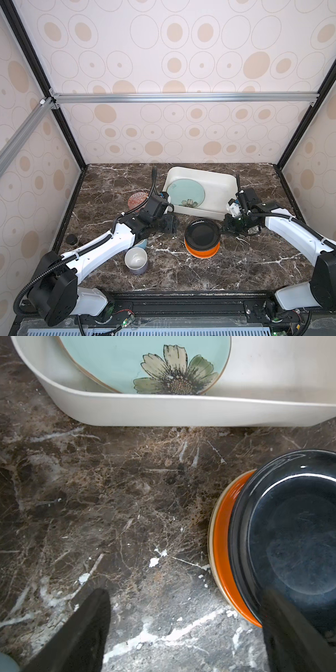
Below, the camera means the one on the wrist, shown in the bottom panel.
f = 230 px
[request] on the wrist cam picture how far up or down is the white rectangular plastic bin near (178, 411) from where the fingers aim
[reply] I'd say 43 millimeters up.
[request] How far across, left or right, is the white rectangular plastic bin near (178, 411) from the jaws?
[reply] From here, 2 millimeters left.
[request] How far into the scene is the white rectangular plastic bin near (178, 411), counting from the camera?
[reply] 204 millimeters, roughly.
